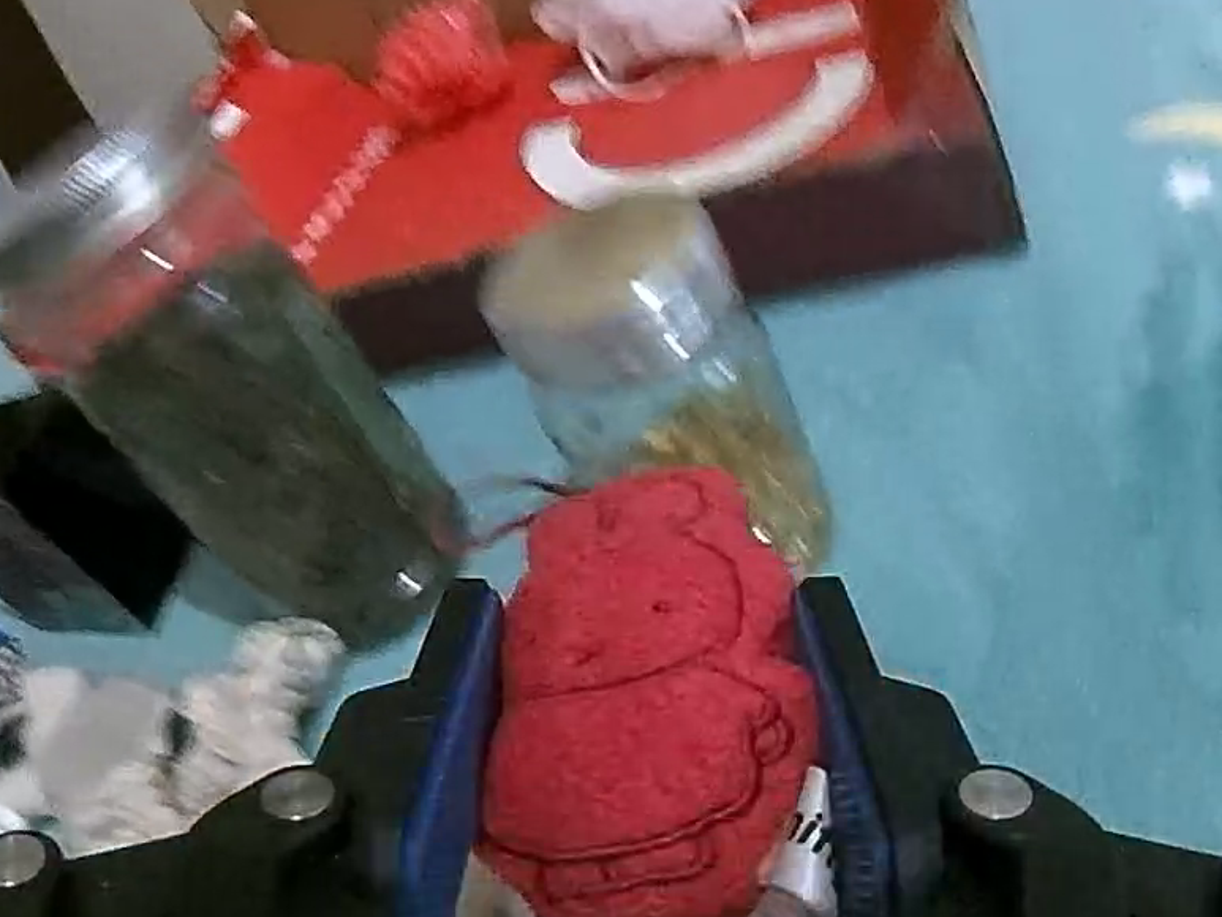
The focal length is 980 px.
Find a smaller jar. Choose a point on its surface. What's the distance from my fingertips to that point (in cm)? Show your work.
Where the fingertips would meet: at (645, 628), depth ≈ 12.9 cm
Smaller jar: at (623, 316), depth ≈ 14.9 cm
Forward = object depth - fingertip depth = 14.9 - 12.9 = 2.0 cm
Right of the fingertips ≈ -0.3 cm
Down from the fingertips ≈ -4.3 cm
Total distance = √(forward² + right² + down²) = √(2.0² + (-0.3)² + (-4.3)²) = 4.8 cm
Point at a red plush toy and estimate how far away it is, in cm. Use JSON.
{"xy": [658, 731], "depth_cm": 9.9}
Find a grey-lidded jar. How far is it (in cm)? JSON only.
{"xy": [139, 282], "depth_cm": 16.0}
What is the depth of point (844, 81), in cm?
33.9
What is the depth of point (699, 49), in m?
0.39
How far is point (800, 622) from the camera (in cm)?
11.1
